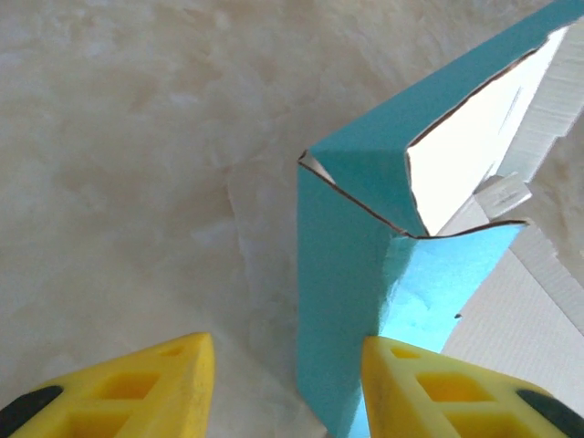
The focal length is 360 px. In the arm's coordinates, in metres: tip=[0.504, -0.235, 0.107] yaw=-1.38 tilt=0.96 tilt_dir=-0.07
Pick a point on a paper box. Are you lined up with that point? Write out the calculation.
Paper box: pixel (370, 269)
Spot straight below the gripper: (223, 372)
Offset right in the picture ≈ 0.010 m
Offset up in the picture ≈ 0.016 m
Picture right, in the arm's axes = (cos(yaw), sin(yaw)) = (cos(-1.38), sin(-1.38)) = (0.190, -0.982)
Picture up, in the arm's axes = (-sin(yaw), cos(yaw)) = (0.982, 0.190)
Move = offset right × picture right + offset up × picture up = 0.010 × (0.190, -0.982) + 0.016 × (0.982, 0.190) = (0.018, -0.007) m
Goal = tip + move = (0.504, -0.235) + (0.018, -0.007) = (0.522, -0.242) m
Distance to move = √(0.018² + (-0.007)²) = 0.019 m
Lined up (within 0.02 m)? 0.019 < 0.02, so yes
